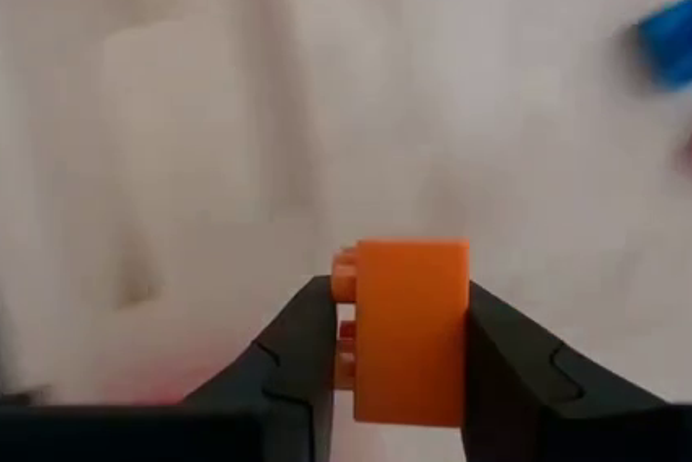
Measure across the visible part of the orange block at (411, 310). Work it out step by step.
True size ≈ 3.1 cm
Opposite edges: (411, 241), (411, 423)
Size in pixels = 423 - 241 = 182 px
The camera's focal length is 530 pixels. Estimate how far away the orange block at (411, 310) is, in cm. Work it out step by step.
Depth = focal length * true size / size in pixels = 530 * 3.1 / 182 = 9.0 cm
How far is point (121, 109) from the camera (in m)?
0.249
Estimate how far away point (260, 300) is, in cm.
25.5
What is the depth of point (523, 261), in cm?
24.0
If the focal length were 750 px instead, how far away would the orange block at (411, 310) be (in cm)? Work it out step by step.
Depth = focal length * true size / size in pixels = 750 * 3.1 / 182 = 12.8 cm
